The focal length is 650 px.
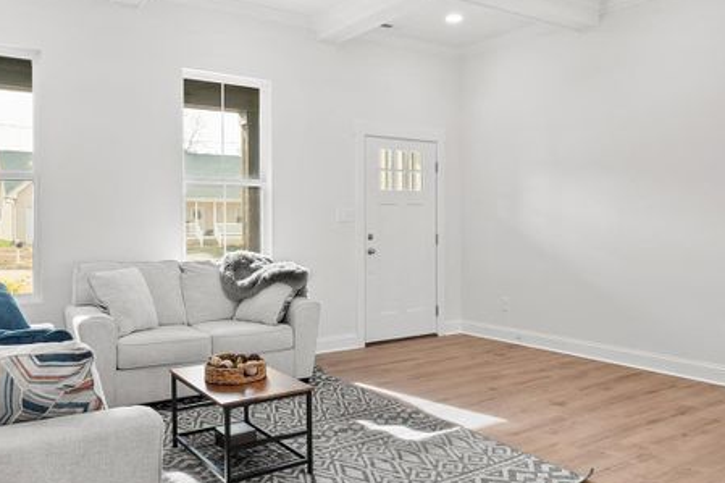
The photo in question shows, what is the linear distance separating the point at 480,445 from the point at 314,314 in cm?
173

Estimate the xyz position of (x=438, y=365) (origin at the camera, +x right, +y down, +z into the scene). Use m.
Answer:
(0.62, 0.99, 5.25)

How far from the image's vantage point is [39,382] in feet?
6.45

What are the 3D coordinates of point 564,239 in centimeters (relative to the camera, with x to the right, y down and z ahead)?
(179, -2, 568)

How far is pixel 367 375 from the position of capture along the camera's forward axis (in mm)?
4957

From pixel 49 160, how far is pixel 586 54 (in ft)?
14.0

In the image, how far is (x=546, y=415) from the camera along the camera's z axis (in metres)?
3.93

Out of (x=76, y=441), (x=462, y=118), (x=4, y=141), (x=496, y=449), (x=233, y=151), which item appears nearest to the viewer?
(x=76, y=441)

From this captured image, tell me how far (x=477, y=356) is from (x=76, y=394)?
4.06m

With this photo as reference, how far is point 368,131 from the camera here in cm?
603

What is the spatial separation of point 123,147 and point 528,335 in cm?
379

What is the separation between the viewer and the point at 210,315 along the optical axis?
4.85 meters

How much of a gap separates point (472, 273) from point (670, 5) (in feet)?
10.0

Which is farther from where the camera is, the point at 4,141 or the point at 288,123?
the point at 288,123

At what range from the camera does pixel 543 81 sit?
5.82 m

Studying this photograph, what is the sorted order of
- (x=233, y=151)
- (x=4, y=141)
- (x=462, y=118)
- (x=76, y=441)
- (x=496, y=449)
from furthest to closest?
(x=462, y=118) > (x=233, y=151) > (x=4, y=141) > (x=496, y=449) > (x=76, y=441)

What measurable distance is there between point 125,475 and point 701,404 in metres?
3.58

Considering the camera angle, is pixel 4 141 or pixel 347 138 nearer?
pixel 4 141

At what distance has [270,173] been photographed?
554 cm

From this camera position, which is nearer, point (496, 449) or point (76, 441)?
point (76, 441)

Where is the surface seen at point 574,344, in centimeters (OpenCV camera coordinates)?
(183, 88, 558)

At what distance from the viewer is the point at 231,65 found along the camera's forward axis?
5.33 metres

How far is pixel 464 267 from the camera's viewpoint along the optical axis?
670 centimetres
